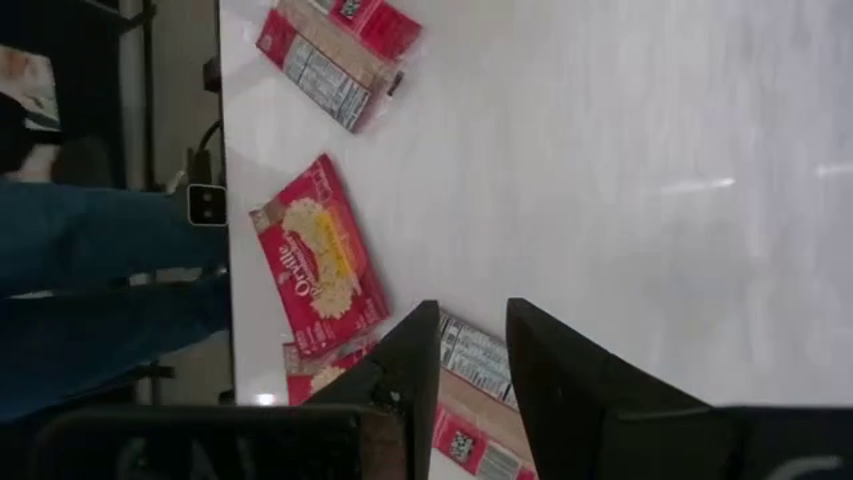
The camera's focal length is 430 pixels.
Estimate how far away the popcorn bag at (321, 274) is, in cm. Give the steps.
Real span ~ 15.4 cm
Edge pixels: (288, 185), (347, 340)
Span in pixels = sqrt((347 - 288)**2 + (340 - 185)**2) = 166 px
Distance = focal length * real span / span in pixels = 430 * 15.4 / 166 = 39.9 cm
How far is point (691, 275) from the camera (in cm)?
26.3
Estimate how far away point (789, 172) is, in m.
0.240
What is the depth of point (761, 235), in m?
0.247
